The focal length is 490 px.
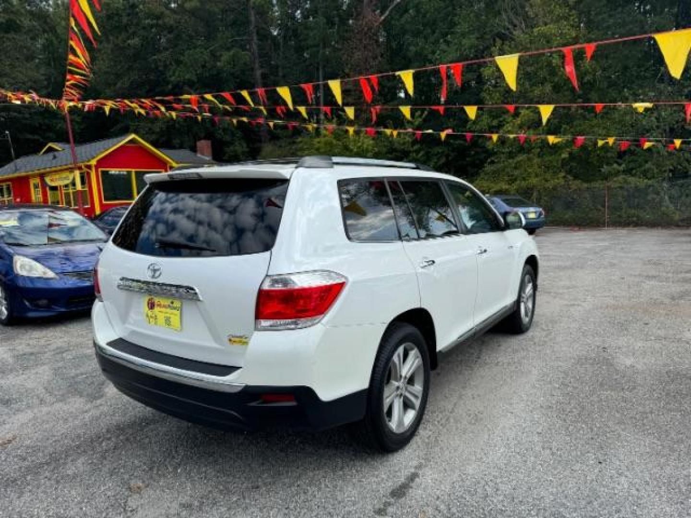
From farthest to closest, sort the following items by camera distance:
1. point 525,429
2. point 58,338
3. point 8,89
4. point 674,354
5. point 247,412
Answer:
point 8,89 → point 58,338 → point 674,354 → point 525,429 → point 247,412

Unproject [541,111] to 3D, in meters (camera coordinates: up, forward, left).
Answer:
(3.73, 12.39, -4.94)

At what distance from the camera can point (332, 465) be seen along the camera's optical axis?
2.86 m

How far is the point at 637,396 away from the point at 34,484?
4.05m

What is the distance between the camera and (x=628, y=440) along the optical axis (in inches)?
120

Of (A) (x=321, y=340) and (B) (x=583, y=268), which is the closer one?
(A) (x=321, y=340)

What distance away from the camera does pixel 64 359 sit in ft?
15.9

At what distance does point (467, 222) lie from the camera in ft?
13.5

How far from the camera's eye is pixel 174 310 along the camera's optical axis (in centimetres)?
263

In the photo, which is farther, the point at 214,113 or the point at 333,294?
the point at 214,113

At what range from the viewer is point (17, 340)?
18.2ft

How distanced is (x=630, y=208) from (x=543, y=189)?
3.42 m

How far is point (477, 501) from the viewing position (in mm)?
2504

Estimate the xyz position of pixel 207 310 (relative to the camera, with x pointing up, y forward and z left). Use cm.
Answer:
(-26, 250, 70)

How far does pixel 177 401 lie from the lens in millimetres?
2564

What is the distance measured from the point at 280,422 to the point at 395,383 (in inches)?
32.2

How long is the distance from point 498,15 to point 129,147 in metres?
22.9

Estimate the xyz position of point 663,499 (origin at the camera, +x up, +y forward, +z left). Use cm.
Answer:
(-121, 247, -160)

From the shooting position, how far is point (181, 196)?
2906 mm

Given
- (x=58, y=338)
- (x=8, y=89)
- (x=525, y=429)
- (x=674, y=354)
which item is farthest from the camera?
(x=8, y=89)

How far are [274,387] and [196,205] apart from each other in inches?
44.3

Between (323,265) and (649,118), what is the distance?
2480cm

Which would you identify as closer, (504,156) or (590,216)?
(590,216)
